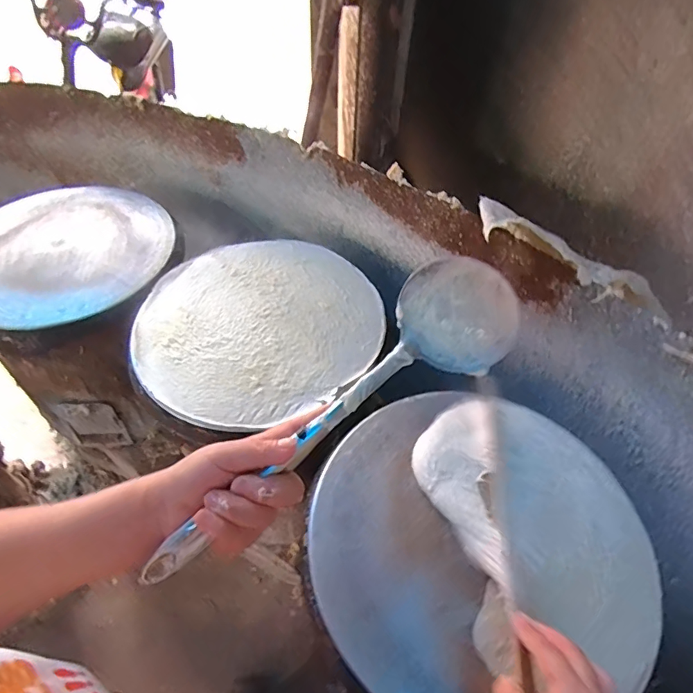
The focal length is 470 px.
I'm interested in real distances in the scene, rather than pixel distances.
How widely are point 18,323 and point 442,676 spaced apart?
0.769 meters

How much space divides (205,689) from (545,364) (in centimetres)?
114.4

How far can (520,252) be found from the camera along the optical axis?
0.668 meters

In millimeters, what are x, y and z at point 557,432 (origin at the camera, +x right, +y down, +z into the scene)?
(275, 112, 610)

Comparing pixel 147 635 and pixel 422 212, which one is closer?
pixel 422 212

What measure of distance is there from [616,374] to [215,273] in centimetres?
62.8

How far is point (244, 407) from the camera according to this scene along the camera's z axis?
0.619 meters

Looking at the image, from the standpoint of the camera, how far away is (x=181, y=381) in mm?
649

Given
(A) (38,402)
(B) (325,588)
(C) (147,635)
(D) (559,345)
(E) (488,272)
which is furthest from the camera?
(C) (147,635)

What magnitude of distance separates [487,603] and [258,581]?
1003mm

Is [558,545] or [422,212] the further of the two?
[422,212]

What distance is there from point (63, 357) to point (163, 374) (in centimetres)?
26.5

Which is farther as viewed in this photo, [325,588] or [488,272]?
[325,588]

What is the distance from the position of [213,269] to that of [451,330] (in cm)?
51.9

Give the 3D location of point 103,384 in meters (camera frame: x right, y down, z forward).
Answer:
(-0.452, 0.072, 0.870)

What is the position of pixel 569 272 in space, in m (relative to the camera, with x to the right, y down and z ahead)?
(0.297, -0.099, 0.621)

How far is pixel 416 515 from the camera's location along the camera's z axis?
20.85 inches

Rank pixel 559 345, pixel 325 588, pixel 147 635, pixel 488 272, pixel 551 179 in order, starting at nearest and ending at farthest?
pixel 488 272 → pixel 325 588 → pixel 559 345 → pixel 551 179 → pixel 147 635

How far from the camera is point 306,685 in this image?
44.40 inches

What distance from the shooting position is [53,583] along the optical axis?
0.323m

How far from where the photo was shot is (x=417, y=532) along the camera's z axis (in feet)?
1.699

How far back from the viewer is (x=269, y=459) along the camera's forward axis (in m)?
0.331

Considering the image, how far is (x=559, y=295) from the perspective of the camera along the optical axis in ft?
2.147
